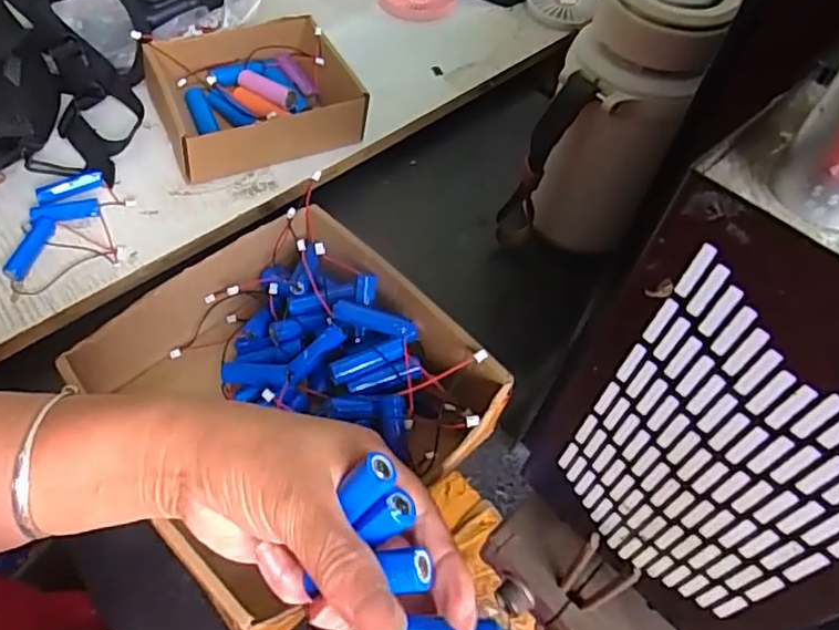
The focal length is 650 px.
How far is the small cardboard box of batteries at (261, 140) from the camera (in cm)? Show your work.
Edges: (158, 117), (351, 68)
Actual size: about 17.4 cm
Size in the image = sqrt((351 - 158)^2 + (117 - 68)^2) = 199 px
Depth = focal length * actual size / size in the image = 650 * 17.4 / 199 = 56.8 cm
